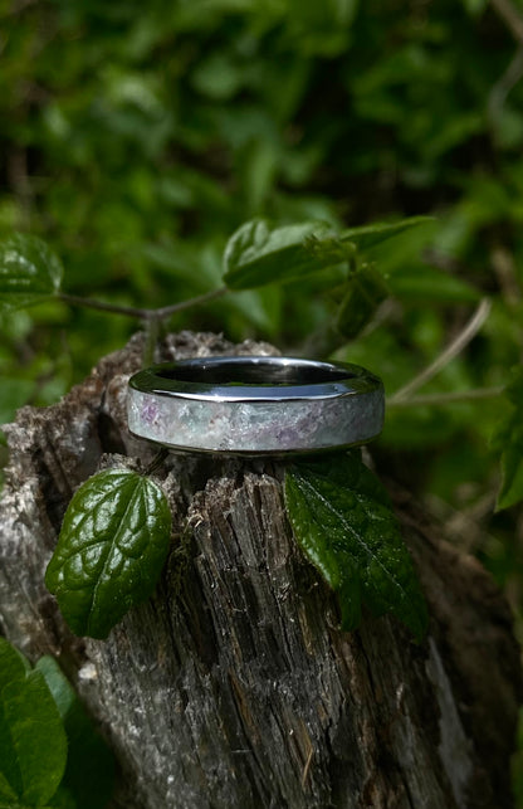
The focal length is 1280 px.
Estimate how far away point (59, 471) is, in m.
0.113
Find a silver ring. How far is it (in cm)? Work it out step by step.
Pixel: (255, 404)
Endpoints: (127, 404), (384, 407)
Apparent size = √((384 - 127)² + (407 - 404)²) = 257 px
Physical size ≈ 2.1 cm
Distance from the camera = focal length · physical size / apparent size = 1280 · 2.1 / 257 = 10.5 cm
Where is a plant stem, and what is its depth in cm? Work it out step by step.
Pixel: (142, 311)
Endpoints: (59, 300), (226, 291)
Apparent size = √((226 - 59)² + (300 - 291)²) = 167 px
Physical size ≈ 1.7 cm
Distance from the camera = focal length · physical size / apparent size = 1280 · 1.7 / 167 = 13.0 cm
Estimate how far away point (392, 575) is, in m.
0.105
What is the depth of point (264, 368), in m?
0.117
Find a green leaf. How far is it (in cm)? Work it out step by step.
Pixel: (297, 249)
Endpoints: (224, 264), (428, 219)
Apparent size = √((428 - 224)² + (264 - 219)²) = 209 px
Physical size ≈ 2.0 cm
Distance from the camera = focal length · physical size / apparent size = 1280 · 2.0 / 209 = 12.2 cm
